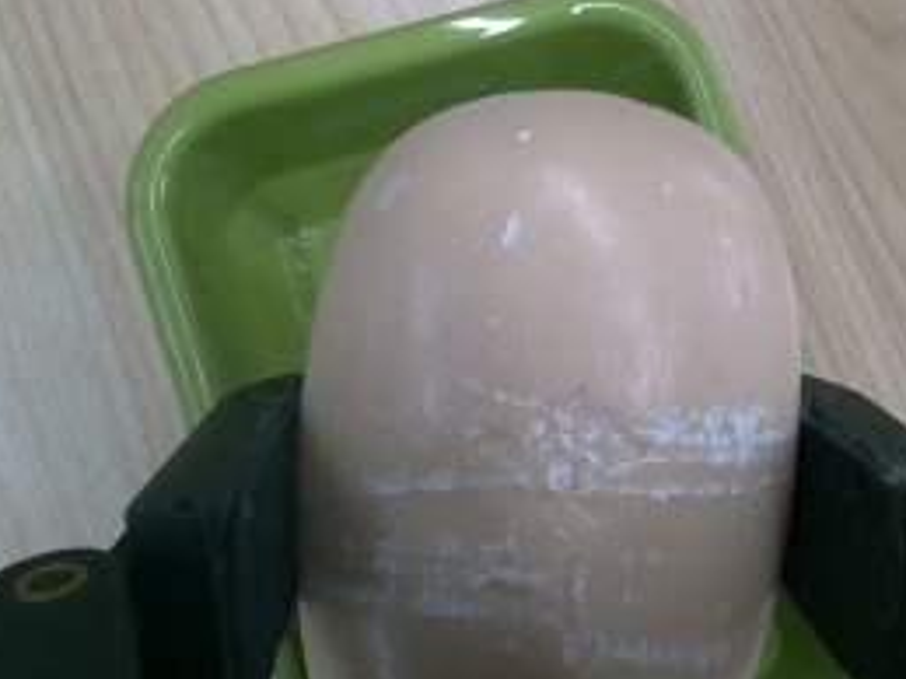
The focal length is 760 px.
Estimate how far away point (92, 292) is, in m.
0.142
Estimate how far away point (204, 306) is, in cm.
11.4
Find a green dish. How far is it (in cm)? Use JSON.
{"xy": [260, 152], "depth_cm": 12.4}
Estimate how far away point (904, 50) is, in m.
0.157
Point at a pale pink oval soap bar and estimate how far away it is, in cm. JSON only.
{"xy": [550, 390], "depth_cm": 7.6}
